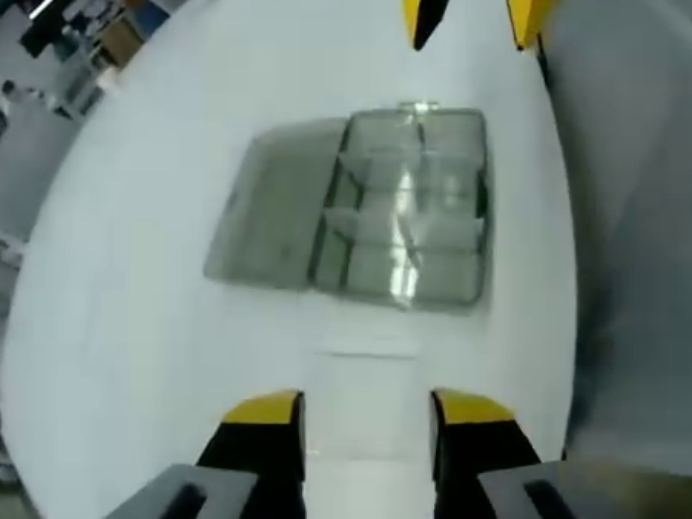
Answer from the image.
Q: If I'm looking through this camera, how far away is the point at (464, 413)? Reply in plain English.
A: Relative to the camera, the point at (464, 413) sits at a depth of 90 mm.
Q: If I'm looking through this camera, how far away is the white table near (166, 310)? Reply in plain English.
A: Relative to the camera, the white table near (166, 310) sits at a depth of 322 mm.
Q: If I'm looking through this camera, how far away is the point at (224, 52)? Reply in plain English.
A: Relative to the camera, the point at (224, 52) sits at a depth of 518 mm.
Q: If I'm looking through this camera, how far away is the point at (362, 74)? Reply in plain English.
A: Relative to the camera, the point at (362, 74) sits at a depth of 360 mm.
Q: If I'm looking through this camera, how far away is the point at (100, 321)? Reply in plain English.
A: Relative to the camera, the point at (100, 321) sits at a depth of 359 mm.
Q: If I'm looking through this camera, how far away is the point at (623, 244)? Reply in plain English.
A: Relative to the camera, the point at (623, 244) sits at a depth of 196 mm.
